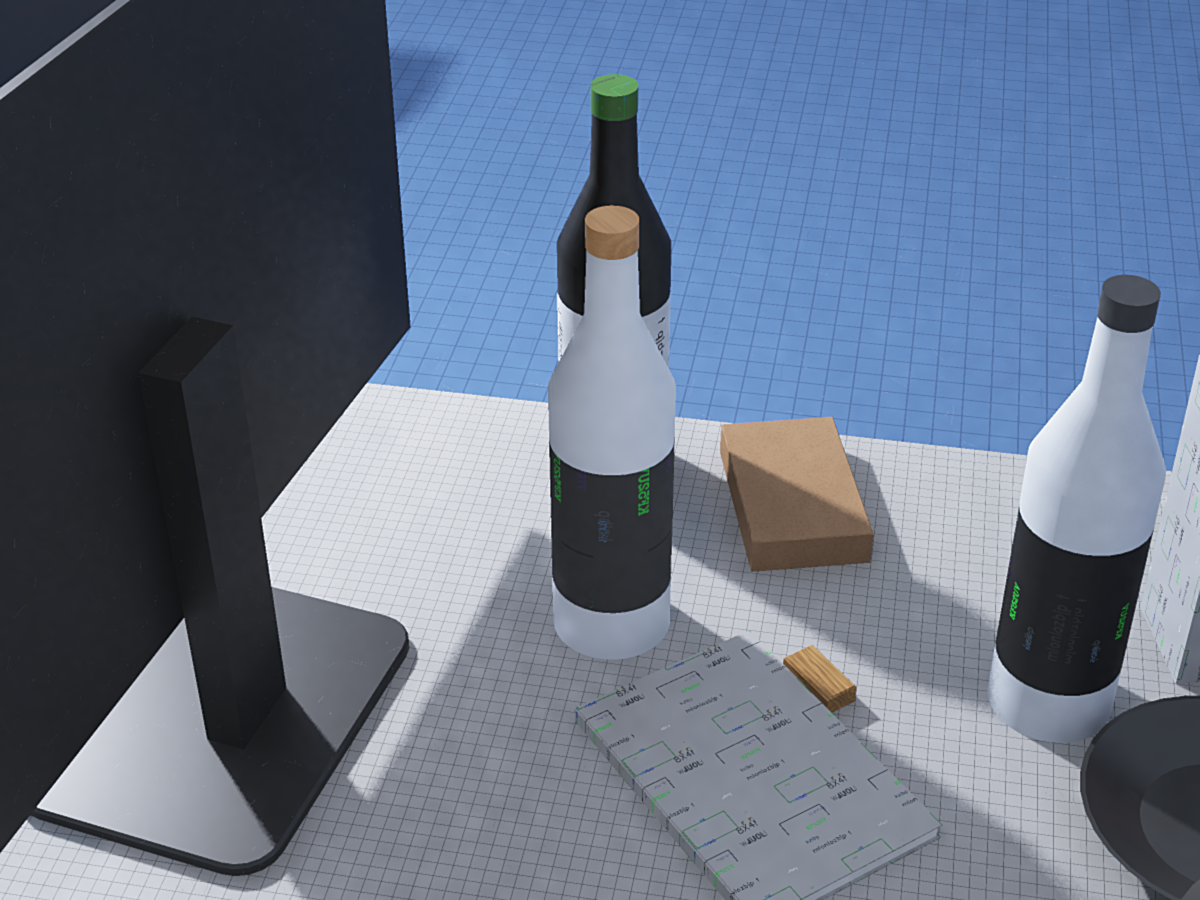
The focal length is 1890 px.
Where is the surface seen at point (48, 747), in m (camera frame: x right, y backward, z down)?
(-0.282, -0.964, 0.152)

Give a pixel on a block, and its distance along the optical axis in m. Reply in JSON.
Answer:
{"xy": [821, 678], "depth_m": 1.167}

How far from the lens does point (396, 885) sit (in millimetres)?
1059

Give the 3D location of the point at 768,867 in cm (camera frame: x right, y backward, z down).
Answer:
(9.4, -105.4, 23.3)

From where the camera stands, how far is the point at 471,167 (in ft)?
10.65

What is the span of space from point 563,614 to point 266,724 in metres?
0.20

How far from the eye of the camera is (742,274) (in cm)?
297.5

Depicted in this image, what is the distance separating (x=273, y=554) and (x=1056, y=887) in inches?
21.89

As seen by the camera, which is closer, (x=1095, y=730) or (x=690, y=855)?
(x=690, y=855)

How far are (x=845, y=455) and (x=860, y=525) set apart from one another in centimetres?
7.6

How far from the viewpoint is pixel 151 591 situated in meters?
1.03

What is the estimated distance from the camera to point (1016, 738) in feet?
3.76

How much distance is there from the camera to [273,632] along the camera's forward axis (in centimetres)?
113.3

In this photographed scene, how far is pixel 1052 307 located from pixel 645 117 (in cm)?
87.0

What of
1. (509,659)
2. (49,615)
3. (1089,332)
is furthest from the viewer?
(1089,332)

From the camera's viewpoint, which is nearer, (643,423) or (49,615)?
(49,615)

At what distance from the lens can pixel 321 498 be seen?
4.365ft

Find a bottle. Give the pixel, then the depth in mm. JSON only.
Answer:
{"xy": [611, 459], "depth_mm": 1103}

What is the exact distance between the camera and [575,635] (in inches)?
47.22
